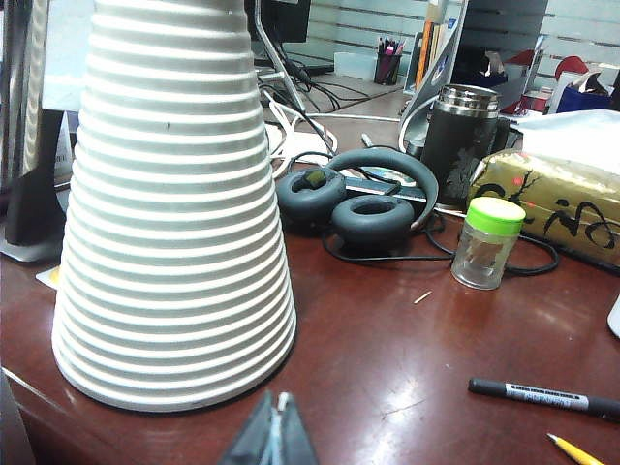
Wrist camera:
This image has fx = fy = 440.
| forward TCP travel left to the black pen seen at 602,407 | 5.6 in |
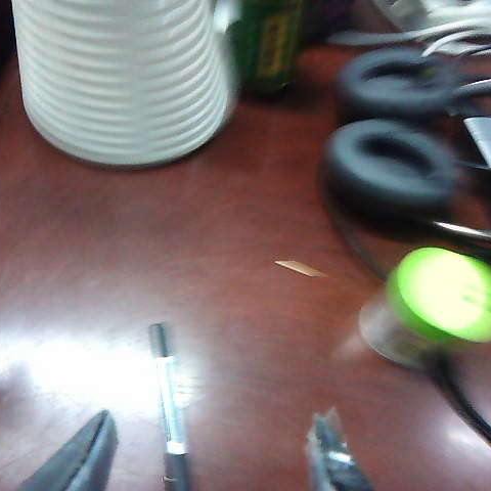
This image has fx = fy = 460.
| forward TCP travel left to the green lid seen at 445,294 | 5.6 in |
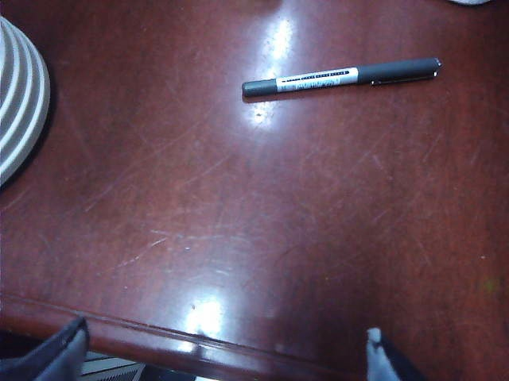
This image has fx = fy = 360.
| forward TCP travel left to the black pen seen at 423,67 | 7.5 in |
